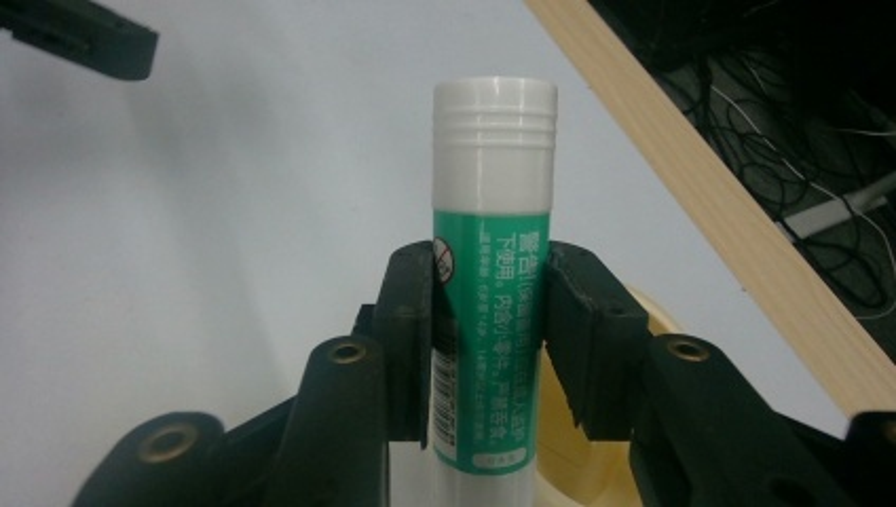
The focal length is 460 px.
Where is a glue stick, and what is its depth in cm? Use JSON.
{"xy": [495, 110], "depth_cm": 8.4}
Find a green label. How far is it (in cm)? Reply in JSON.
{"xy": [489, 248], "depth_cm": 8.8}
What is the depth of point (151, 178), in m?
0.272
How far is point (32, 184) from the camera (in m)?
0.256
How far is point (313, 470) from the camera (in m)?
0.049
